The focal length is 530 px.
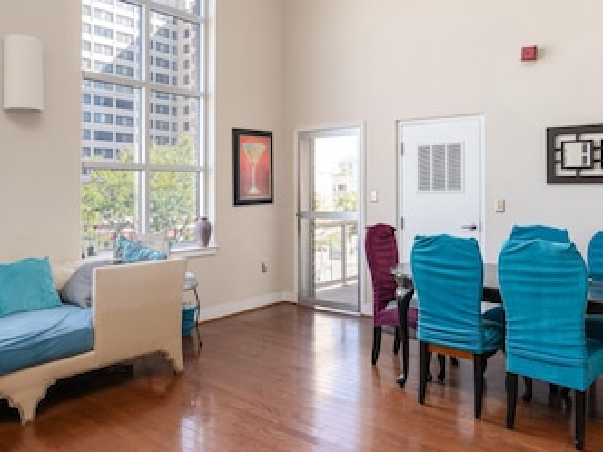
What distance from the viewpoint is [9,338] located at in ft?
10.3

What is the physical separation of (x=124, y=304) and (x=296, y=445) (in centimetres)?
153

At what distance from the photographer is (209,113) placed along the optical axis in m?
5.63

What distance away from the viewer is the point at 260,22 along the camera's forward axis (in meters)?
6.05

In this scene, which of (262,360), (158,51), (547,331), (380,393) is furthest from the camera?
(158,51)

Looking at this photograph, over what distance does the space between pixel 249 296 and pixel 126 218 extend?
1796mm

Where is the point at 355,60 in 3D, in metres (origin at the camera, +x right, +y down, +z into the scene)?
(0.59, -1.85, 5.76)

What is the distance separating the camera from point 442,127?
5.21m

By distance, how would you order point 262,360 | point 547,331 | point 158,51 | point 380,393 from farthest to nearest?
1. point 158,51
2. point 262,360
3. point 380,393
4. point 547,331

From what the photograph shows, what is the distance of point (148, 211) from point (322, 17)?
3.00 metres

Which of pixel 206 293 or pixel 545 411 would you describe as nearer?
pixel 545 411

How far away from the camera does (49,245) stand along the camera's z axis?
14.0 ft

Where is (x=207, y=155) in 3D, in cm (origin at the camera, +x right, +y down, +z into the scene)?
(-102, -78, 568)

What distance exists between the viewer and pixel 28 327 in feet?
10.8

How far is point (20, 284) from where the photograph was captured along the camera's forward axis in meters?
3.79

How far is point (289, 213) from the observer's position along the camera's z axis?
21.0ft

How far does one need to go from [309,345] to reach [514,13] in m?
3.50

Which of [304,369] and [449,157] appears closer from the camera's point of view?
[304,369]

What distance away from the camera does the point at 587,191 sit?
445 cm

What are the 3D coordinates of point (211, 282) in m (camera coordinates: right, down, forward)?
(-0.96, 0.58, 5.65)

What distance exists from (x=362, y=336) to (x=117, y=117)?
3.09 meters

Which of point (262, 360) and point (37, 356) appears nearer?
point (37, 356)

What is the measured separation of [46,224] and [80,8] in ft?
6.13
